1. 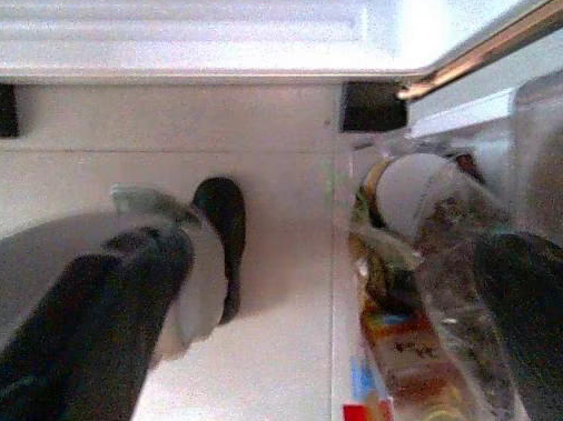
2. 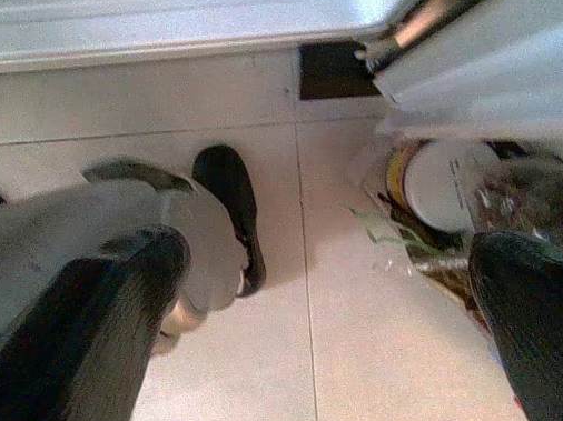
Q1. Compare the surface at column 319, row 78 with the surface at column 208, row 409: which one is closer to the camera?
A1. the surface at column 319, row 78

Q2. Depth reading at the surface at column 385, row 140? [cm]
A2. ~58.0 centimetres

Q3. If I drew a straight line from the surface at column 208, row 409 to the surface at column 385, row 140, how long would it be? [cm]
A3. ~45.5 centimetres

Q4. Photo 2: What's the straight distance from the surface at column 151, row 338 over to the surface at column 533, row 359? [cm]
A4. ~7.1 centimetres

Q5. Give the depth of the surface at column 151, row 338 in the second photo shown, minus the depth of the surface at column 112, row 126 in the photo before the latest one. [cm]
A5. -52.4 centimetres

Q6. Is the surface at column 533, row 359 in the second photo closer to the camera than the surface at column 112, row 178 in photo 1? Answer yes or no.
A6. yes

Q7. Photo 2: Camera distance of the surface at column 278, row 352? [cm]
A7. ~64.8 centimetres

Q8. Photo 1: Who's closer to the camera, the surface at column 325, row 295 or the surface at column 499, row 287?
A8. the surface at column 499, row 287

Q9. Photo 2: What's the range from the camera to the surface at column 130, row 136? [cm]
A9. ~60.2 centimetres

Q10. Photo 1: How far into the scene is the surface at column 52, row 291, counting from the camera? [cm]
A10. ~6.9 centimetres

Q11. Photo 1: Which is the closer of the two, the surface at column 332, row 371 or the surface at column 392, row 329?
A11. the surface at column 392, row 329

